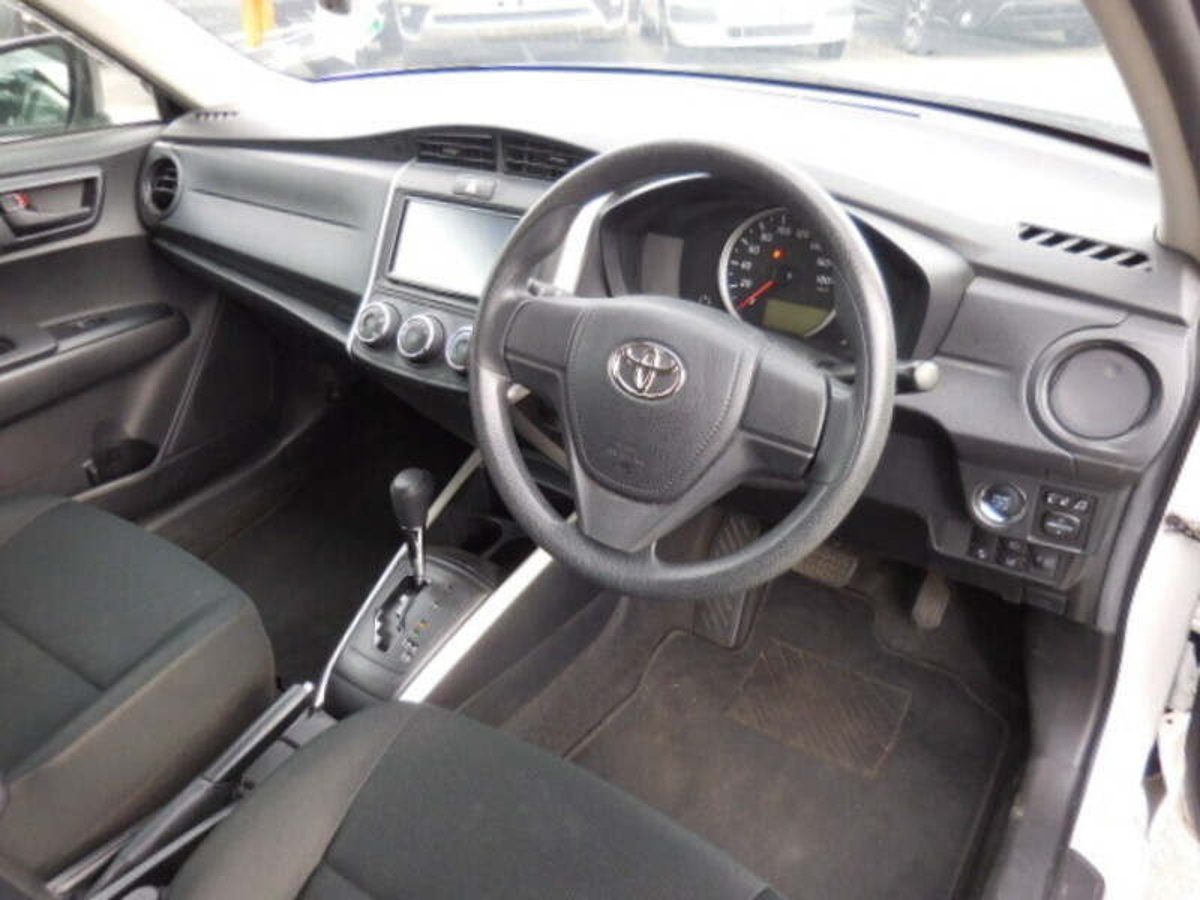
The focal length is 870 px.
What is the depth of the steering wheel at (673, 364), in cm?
73.2
